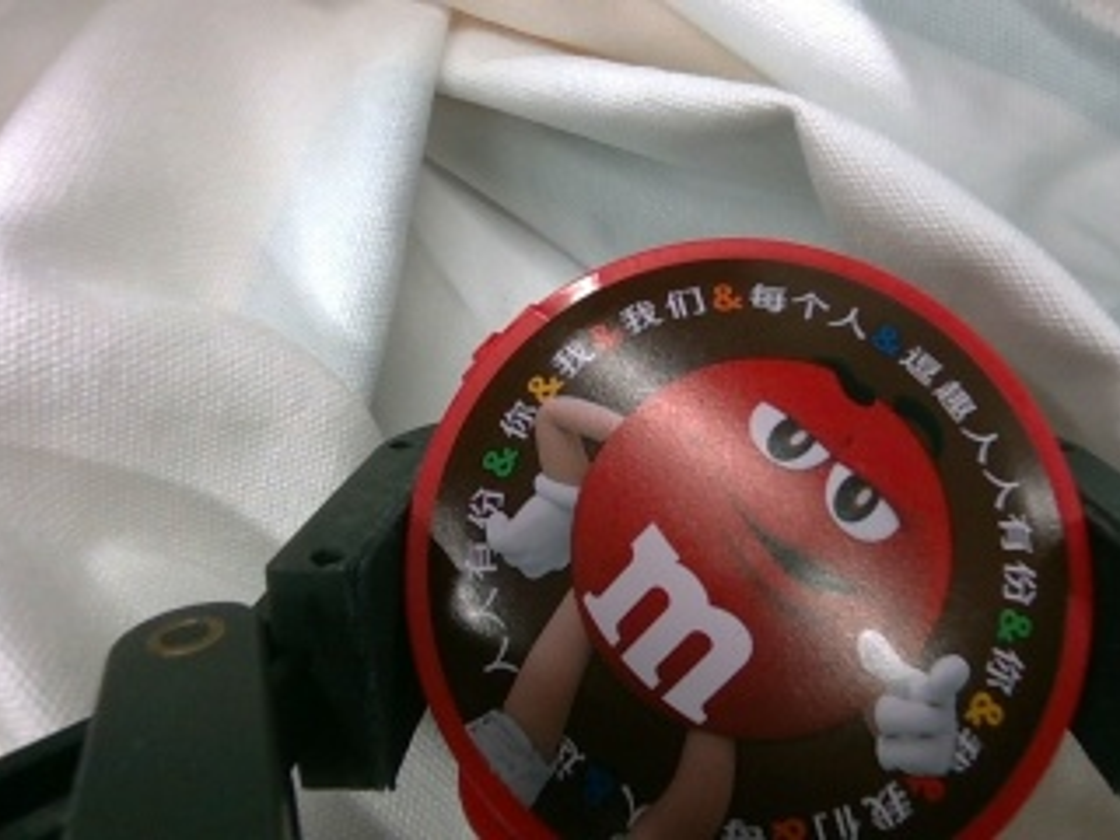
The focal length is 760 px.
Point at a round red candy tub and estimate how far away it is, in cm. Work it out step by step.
Position in the image: (740, 540)
Opposite edges: (411, 540), (1083, 540)
Span in pixels = 1083 - 411 = 672 px
Physical span ~ 6.5 cm
Distance from the camera = focal length * physical span / span in pixels = 760 * 6.5 / 672 = 7.4 cm
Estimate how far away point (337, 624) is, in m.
0.07
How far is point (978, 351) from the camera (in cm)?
7.5
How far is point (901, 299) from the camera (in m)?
0.08
